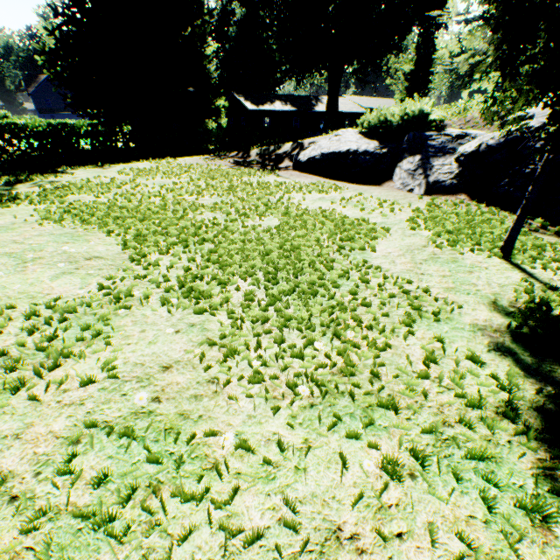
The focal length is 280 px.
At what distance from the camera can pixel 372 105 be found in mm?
57156

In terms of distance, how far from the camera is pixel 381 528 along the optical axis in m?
1.35

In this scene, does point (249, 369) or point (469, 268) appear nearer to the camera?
point (249, 369)

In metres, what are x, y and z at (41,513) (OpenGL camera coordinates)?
(-1.13, -1.11, -1.33)

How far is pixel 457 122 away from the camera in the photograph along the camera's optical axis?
28.1 ft

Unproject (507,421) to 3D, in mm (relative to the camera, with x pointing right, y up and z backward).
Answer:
(1497, -932, -1846)

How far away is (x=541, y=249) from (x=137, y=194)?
824 cm

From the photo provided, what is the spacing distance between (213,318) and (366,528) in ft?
6.36

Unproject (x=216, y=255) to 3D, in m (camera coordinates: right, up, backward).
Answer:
(-0.91, 0.36, -4.02)

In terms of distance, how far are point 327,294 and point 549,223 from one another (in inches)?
204

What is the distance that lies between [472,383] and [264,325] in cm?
173

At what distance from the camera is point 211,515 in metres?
1.31

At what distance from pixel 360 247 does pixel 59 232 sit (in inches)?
188

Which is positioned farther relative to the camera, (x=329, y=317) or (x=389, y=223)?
(x=389, y=223)

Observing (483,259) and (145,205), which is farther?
(145,205)

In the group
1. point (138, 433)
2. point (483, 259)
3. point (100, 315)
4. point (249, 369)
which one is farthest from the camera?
point (483, 259)

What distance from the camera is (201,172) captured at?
967cm

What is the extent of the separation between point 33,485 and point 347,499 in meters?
1.62

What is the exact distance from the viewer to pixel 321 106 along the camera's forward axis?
4400 cm

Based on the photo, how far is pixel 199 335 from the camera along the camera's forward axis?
254 centimetres

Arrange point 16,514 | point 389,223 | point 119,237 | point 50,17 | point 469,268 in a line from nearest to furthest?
1. point 16,514
2. point 469,268
3. point 119,237
4. point 389,223
5. point 50,17

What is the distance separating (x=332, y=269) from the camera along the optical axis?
364 cm

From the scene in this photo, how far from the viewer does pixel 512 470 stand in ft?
5.21
